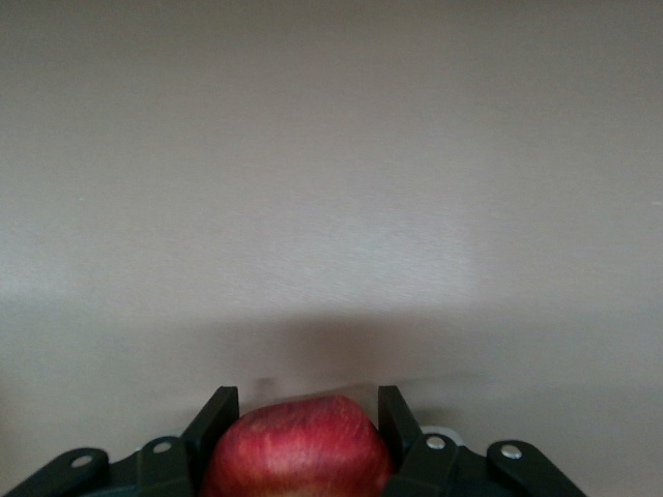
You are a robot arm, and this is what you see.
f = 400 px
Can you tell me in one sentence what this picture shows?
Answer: A red apple sits between the two black fingers of a gripper, in front of a plain, greyish, slightly shiny surface.
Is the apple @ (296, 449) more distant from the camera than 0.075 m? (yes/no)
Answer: yes
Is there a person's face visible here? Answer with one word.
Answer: No
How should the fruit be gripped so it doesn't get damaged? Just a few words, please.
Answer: Gently, to avoid bruising it.
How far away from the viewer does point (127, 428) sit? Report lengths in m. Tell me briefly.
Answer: The camera is 0.179 m from point (127, 428).
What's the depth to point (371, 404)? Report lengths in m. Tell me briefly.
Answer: Somewhere near 0.176 m.
